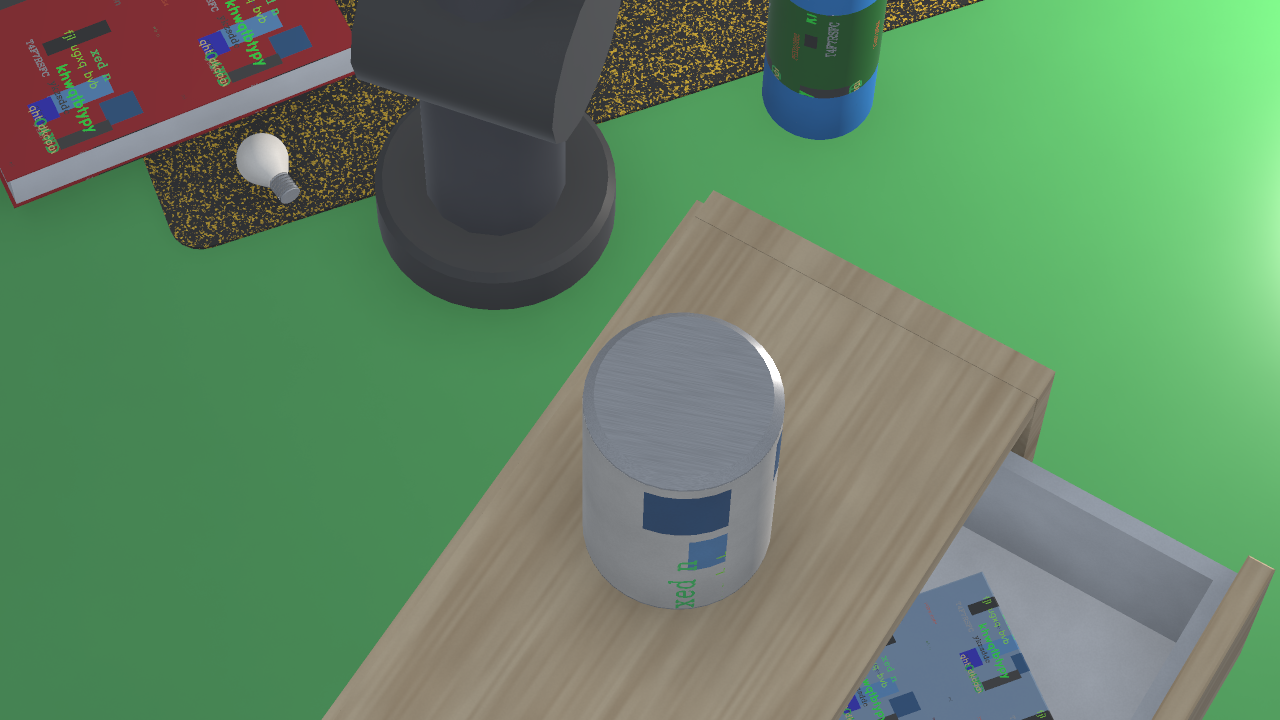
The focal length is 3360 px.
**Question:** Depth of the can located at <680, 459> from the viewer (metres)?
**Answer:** 1.21

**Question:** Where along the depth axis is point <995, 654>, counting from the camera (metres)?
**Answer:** 1.37

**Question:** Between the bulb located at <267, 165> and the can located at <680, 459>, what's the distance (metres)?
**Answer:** 0.59

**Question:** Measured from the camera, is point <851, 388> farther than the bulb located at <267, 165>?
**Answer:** No.

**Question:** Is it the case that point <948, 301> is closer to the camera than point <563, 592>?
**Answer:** No.

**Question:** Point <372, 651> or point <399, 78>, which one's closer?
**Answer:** point <372, 651>

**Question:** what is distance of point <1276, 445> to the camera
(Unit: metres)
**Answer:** 1.71

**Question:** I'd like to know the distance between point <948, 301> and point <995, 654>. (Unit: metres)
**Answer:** 0.40

